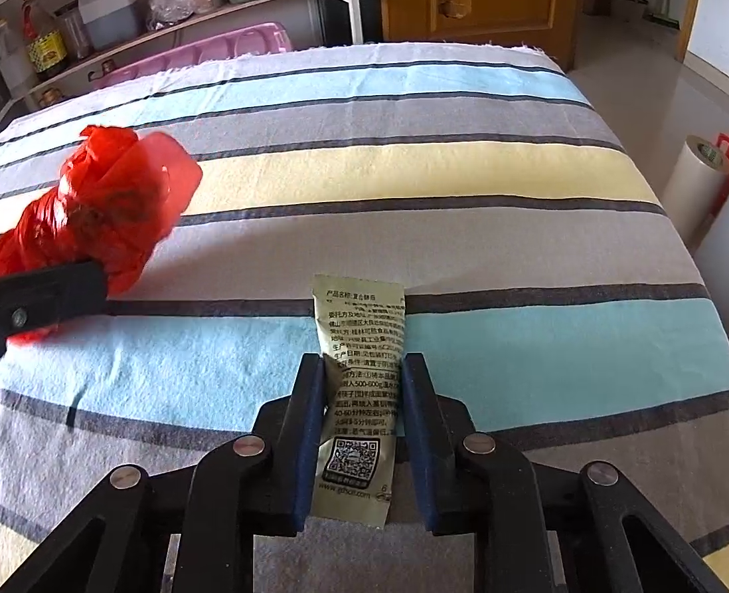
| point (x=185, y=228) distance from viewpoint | 7.1 inches. |
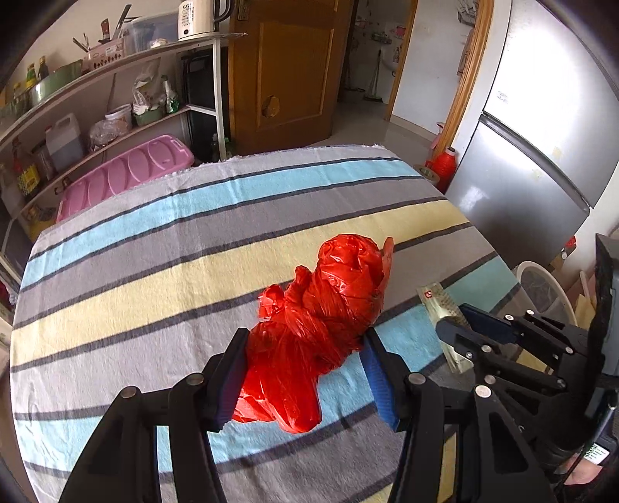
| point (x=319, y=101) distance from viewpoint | 47.0 inches. |
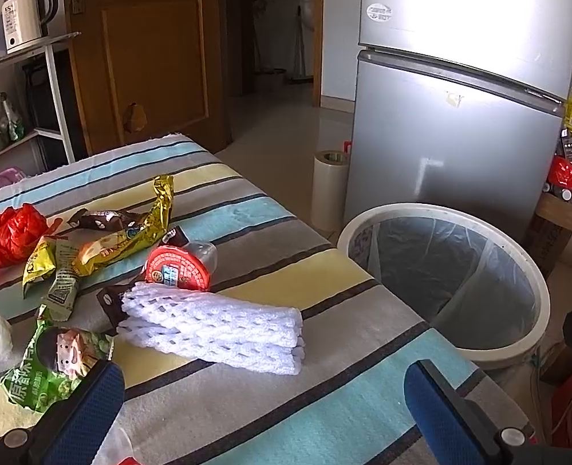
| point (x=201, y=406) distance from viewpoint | 6.6 inches. |
